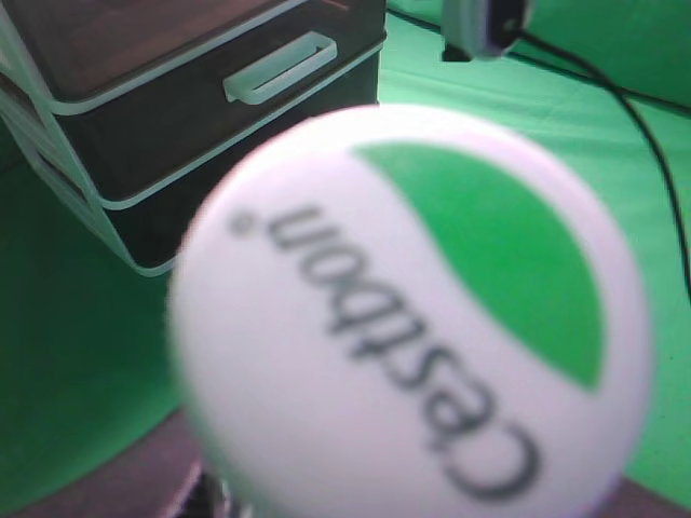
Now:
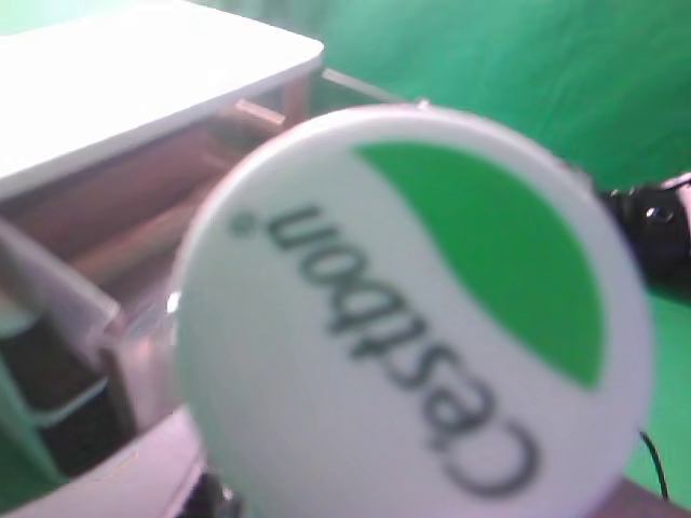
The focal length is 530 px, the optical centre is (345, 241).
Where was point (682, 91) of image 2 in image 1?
out of view
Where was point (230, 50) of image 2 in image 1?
out of view
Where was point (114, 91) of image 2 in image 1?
out of view
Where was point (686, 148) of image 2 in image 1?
out of view
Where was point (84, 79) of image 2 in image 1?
out of view
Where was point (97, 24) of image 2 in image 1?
out of view
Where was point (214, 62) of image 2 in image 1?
out of view
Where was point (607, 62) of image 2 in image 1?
out of view
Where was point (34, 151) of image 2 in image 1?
out of view
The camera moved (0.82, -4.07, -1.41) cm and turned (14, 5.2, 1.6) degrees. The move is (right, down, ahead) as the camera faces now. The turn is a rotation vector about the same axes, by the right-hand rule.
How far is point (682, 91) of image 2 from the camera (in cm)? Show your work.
Match in image 1: out of view, so can't triangulate
Depth by eye ≈ 52.2 cm
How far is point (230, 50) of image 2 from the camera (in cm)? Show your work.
Match in image 1: out of view, so can't triangulate
Depth by eye ≈ 49.3 cm
